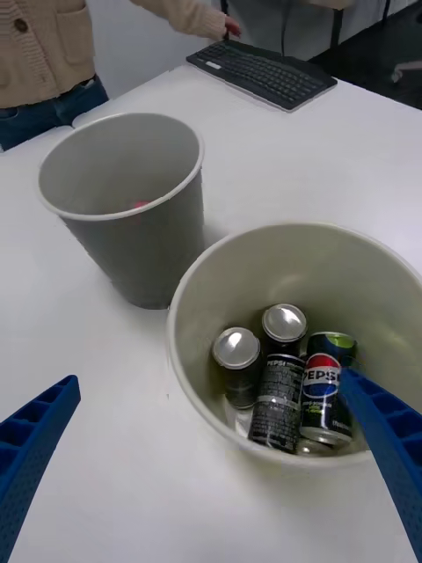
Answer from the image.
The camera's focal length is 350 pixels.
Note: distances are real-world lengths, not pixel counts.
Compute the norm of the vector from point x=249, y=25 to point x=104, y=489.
2416 mm

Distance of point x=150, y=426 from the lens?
451 mm

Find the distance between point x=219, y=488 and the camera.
401 mm

